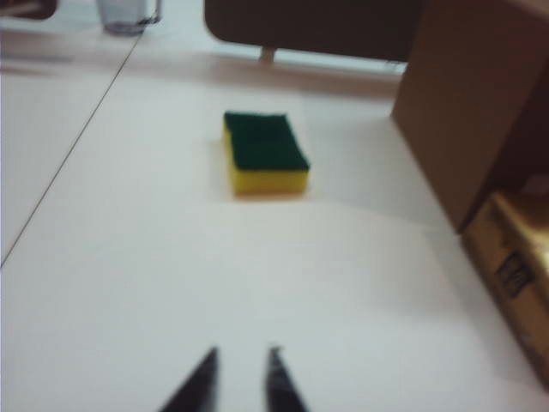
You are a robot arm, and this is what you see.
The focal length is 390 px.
Input: Report the depth value at the point at column 290, row 345. A rough figure will do. Answer in a sentence.
Output: The distance between the lens and the point at column 290, row 345 is 24 cm.
Input: closer to camera: the point at column 367, row 270 or the point at column 331, row 197? Answer in a sentence.
Output: Of the point at column 367, row 270 and the point at column 331, row 197, the lower depth value goes to the point at column 367, row 270.
Input: Tell me how far it is between the point at column 80, row 138 and the point at column 322, row 214. A rough figure will do. Answer in a sentence.
Output: Going straight from the point at column 80, row 138 to the point at column 322, row 214 covers 25 cm.
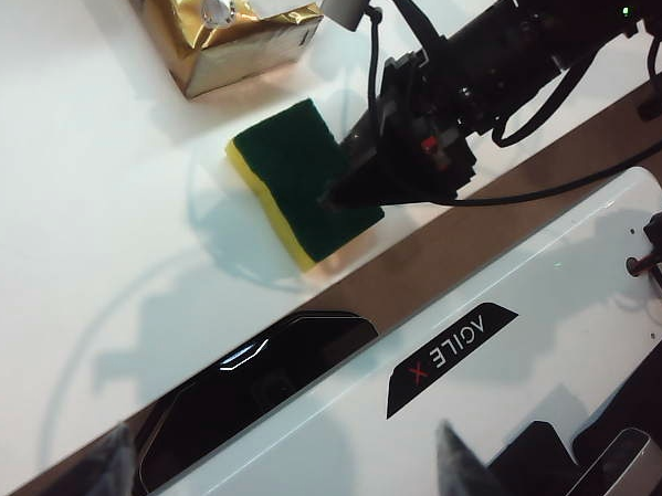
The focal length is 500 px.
Input: Report the depth value at the point at column 329, row 491. A rough figure will do. Answer in a sentence.
Output: The distance between the lens and the point at column 329, row 491 is 34 cm.
Input: closer to camera: the point at column 464, row 271 or the point at column 8, row 309? Answer in a sentence.
Output: Of the point at column 464, row 271 and the point at column 8, row 309, the lower depth value goes to the point at column 8, row 309.
Input: Tell me how far it is between the point at column 8, row 309 and the point at column 592, row 334. A rough figure will do. Answer in a sentence.
Output: Going straight from the point at column 8, row 309 to the point at column 592, row 334 covers 46 cm.
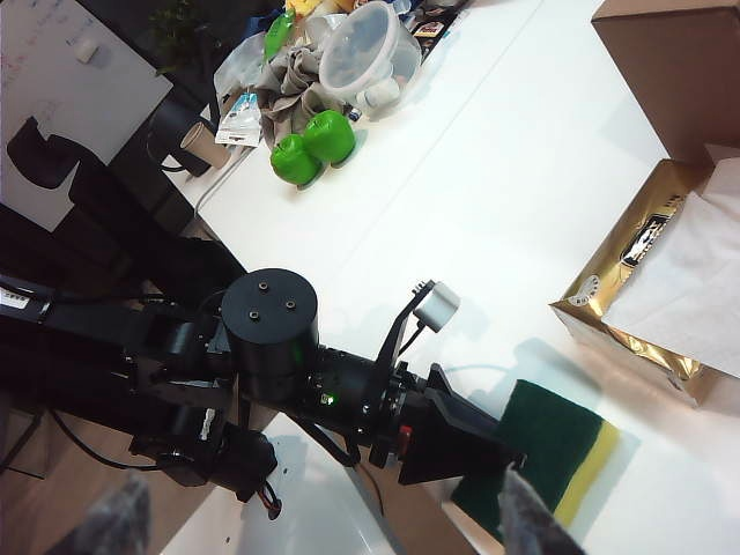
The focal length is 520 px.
Input: Report the depth value at the point at column 614, row 172. A rough figure will do. Answer in a sentence.
Output: The distance between the lens and the point at column 614, row 172 is 47 cm.
Input: closer to camera: the point at column 487, row 426 or the point at column 276, row 501? Answer in a sentence.
Output: Of the point at column 487, row 426 and the point at column 276, row 501, the lower depth value goes to the point at column 487, row 426.
Input: Tell me how far it is between the point at column 524, row 172 and the point at column 276, row 501. A rough figure will do. Answer in a sentence.
Output: Going straight from the point at column 524, row 172 to the point at column 276, row 501 covers 42 cm.
